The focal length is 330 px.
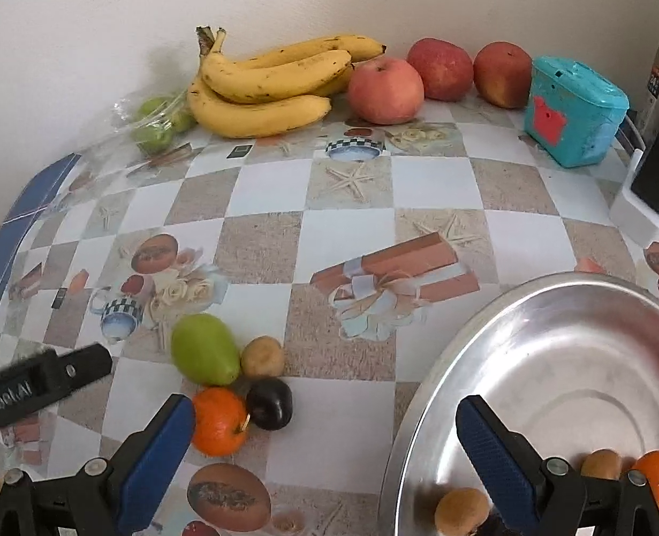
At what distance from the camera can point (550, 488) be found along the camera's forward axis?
0.176ft

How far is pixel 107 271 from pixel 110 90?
1.191 feet

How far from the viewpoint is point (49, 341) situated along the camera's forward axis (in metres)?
0.228

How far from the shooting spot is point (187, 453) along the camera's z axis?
15.9cm

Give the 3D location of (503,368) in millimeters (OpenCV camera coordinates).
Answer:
(95, 52, 154)

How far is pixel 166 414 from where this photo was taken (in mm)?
87

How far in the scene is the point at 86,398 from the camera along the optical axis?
18.9 centimetres

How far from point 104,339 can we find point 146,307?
50 millimetres

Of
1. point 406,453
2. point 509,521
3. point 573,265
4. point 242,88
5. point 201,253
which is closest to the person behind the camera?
point 509,521

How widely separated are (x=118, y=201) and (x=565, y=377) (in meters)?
0.431

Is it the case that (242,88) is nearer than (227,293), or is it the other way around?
(227,293)

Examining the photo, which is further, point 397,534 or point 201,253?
point 201,253

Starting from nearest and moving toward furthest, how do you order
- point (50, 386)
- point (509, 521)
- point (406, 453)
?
point (509, 521) → point (50, 386) → point (406, 453)

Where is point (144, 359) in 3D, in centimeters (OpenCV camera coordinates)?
(-13.2, 6.2, 20.0)

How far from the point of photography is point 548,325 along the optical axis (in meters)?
0.154

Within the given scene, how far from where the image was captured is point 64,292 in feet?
0.846

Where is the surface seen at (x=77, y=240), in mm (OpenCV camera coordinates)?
(-286, -41, 294)

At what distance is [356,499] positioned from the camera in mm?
135

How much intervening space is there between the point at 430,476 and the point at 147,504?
125mm

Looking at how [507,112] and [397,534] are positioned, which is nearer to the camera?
[397,534]

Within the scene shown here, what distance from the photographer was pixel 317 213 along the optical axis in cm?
24.0

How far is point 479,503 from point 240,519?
12.5cm

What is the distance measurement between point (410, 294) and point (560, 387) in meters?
0.109
